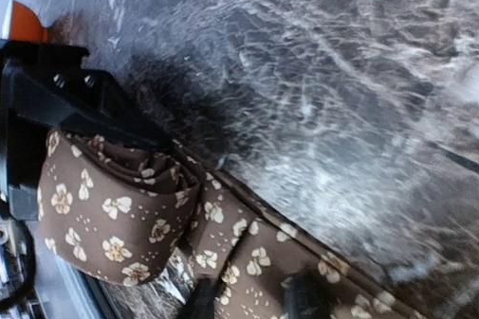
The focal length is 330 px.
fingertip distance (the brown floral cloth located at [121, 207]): 5 cm
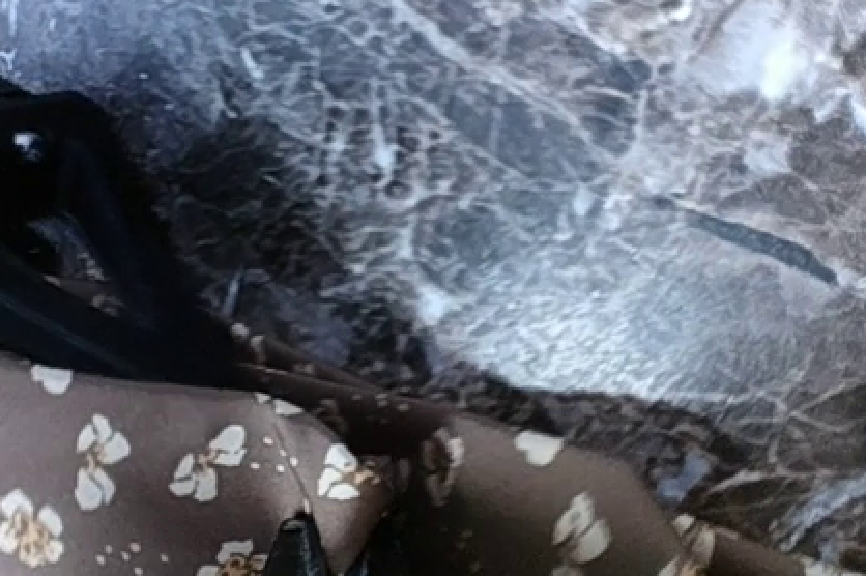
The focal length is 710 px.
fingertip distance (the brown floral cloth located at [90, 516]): 3 cm
